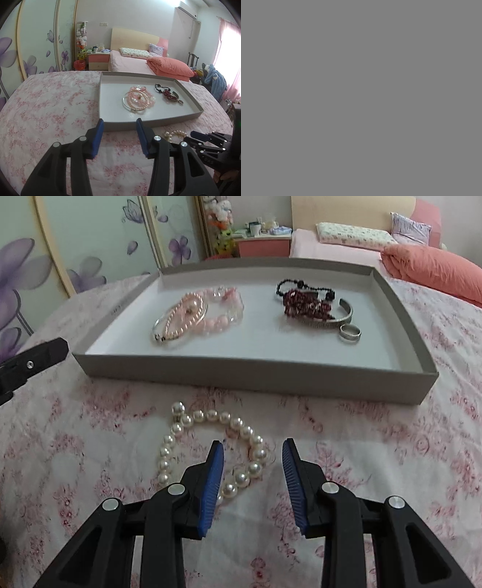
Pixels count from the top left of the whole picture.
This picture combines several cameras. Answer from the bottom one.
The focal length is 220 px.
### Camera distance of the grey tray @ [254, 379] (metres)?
It's 0.152 metres away.

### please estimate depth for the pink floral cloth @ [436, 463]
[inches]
About 4.1 inches from the camera.

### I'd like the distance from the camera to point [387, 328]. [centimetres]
Depth: 19.0 centimetres.

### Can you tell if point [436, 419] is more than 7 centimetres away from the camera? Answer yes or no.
Yes

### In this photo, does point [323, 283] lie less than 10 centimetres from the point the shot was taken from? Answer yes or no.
No

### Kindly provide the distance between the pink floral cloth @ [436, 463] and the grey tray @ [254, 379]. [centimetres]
That's roughly 14.4 centimetres.

